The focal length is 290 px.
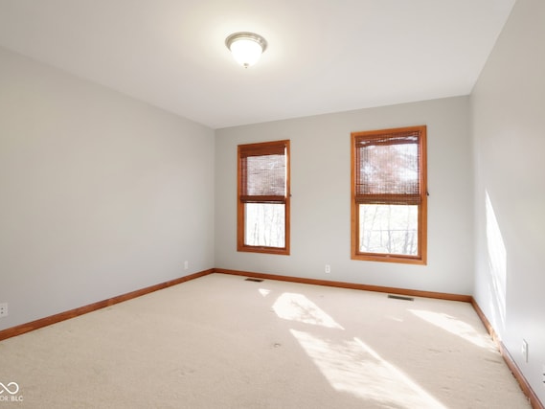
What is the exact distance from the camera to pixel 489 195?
2.67m

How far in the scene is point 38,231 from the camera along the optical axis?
302 cm

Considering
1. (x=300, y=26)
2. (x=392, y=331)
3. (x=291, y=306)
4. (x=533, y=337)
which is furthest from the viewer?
(x=291, y=306)

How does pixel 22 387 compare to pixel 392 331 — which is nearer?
pixel 22 387

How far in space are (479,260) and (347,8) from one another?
295cm

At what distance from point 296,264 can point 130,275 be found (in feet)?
7.76

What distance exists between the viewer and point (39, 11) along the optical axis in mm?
2228

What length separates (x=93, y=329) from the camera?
294cm

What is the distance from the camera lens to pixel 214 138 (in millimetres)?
5469

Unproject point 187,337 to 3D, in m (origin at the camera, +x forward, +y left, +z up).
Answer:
(2.74, 0.78, -1.23)

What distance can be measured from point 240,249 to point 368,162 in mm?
2587

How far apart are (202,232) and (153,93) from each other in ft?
7.80

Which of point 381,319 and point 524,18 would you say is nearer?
point 524,18

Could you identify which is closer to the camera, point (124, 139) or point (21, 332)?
point (21, 332)

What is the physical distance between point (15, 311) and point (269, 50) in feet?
11.1

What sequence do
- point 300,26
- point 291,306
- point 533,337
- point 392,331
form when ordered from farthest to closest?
point 291,306 > point 392,331 > point 300,26 > point 533,337

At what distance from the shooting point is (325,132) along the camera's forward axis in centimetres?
448

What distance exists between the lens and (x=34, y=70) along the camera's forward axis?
299 cm

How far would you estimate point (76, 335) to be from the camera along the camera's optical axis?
281cm

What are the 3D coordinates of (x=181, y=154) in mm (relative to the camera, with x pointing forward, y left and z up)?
(4758, 1450, 796)

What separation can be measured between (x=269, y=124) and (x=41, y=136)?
3.04 metres

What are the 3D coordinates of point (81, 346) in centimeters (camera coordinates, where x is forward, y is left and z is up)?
(260, 164, -122)

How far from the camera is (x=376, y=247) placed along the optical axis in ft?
13.7
